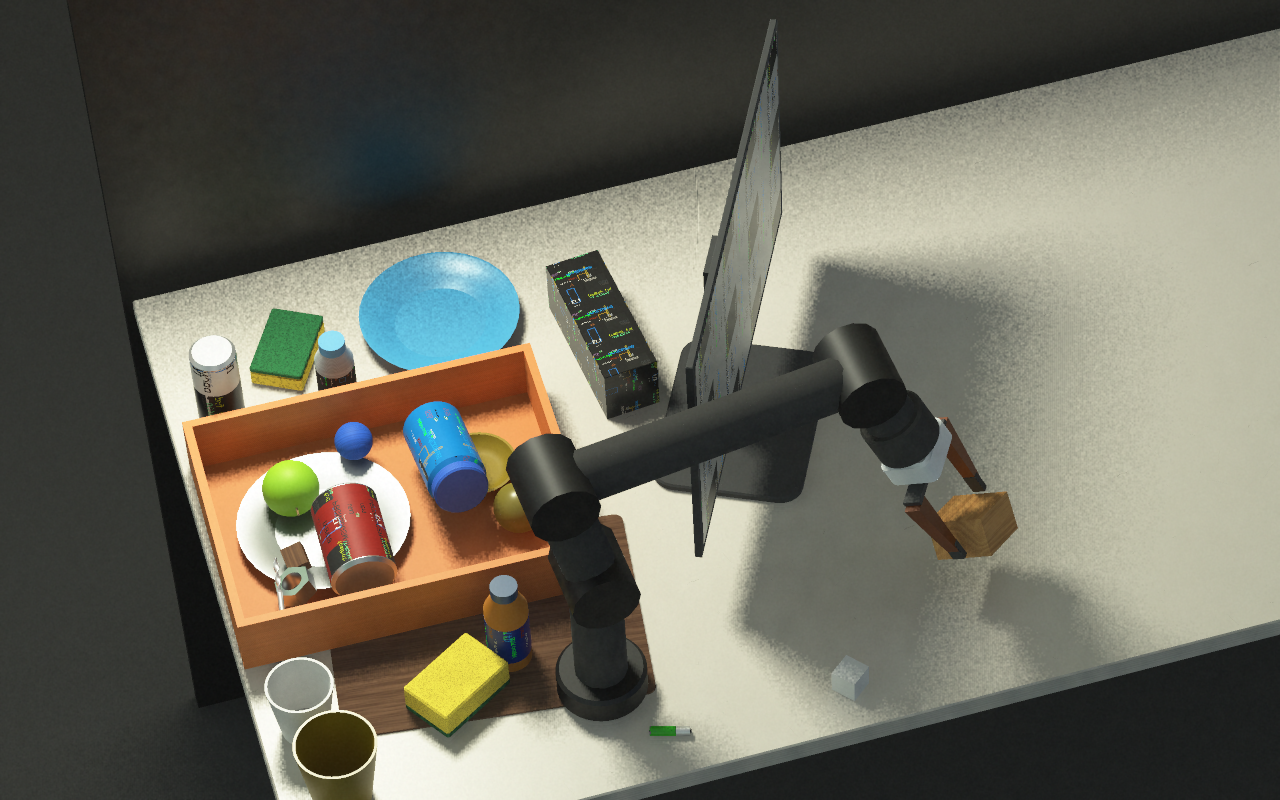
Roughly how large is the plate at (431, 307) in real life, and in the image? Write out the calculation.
Physical size ≈ 18.2 cm
Opposite edges: (360, 324), (514, 289)
Size in the image = √((514 − 360)² + (324 − 289)²) = 158 px
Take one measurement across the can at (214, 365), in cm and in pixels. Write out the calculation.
Physical size ≈ 8.9 cm
Opposite edges: (209, 336), (222, 412)
Size in the image = √((222 − 209)² + (412 − 336)²) = 77 px
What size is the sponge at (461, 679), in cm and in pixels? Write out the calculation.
Physical size ≈ 10.6 cm
Opposite edges: (421, 717), (492, 652)
Size in the image = √((492 − 421)² + (717 − 652)²) = 96 px
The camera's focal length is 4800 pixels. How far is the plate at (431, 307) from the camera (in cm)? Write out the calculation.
Depth = focal length × physical size ÷ size in the image = 4800 × 18.2 ÷ 158 = 552.9 cm
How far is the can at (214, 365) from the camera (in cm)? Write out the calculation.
Depth = focal length × physical size ÷ size in the image = 4800 × 8.9 ÷ 77 = 554.8 cm
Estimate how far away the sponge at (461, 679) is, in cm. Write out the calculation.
Depth = focal length × physical size ÷ size in the image = 4800 × 10.6 ÷ 96 = 530.0 cm
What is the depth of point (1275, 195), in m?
5.600
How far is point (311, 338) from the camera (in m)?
5.481
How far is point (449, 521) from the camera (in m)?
5.327
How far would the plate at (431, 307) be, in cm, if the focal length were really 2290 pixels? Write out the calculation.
Depth = focal length × physical size ÷ size in the image = 2290 × 18.2 ÷ 158 = 263.8 cm
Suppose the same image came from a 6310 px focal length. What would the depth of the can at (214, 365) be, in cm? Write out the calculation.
Depth = focal length × physical size ÷ size in the image = 6310 × 8.9 ÷ 77 = 729.3 cm
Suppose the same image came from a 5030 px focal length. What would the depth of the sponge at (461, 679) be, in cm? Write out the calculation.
Depth = focal length × physical size ÷ size in the image = 5030 × 10.6 ÷ 96 = 555.4 cm
